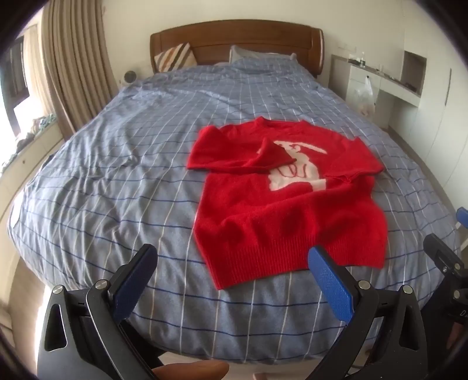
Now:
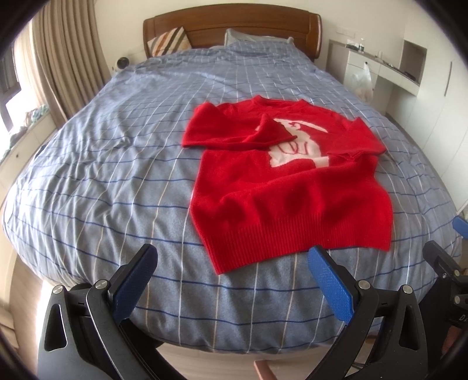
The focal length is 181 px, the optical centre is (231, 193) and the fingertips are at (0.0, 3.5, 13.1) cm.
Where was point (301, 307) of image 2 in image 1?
[295, 321]
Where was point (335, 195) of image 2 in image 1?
[331, 217]
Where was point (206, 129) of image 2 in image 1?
[209, 153]
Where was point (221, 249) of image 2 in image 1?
[221, 268]
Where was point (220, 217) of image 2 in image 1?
[221, 238]
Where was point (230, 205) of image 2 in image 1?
[230, 227]
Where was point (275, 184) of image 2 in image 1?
[272, 208]
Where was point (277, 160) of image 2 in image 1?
[276, 183]
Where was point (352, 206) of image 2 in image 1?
[346, 227]
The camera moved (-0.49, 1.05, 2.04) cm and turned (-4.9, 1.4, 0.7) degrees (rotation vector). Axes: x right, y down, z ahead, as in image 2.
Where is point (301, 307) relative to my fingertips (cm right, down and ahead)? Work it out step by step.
In image 1: (295, 321)
Lens distortion: too large to triangulate
Depth by eye ≈ 18.9 cm
Right of the camera ≈ 9.1 cm
Down from the camera ≈ 14.8 cm
Offset = (right, down, depth) - fingertips = (9.1, 14.8, 18.9) - (0.0, 3.5, 13.1) = (9.1, 11.3, 5.8) cm
Between the fingers? no
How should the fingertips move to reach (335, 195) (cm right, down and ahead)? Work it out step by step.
In image 1: (331, 217)
Lens distortion: too large to triangulate
Depth by eye ≈ 22.4 cm
Right of the camera ≈ 14.6 cm
Down from the camera ≈ 0.3 cm
Offset = (right, down, depth) - fingertips = (14.6, 0.3, 22.4) - (0.0, 3.5, 13.1) = (14.6, -3.2, 9.3) cm
Between the fingers? no
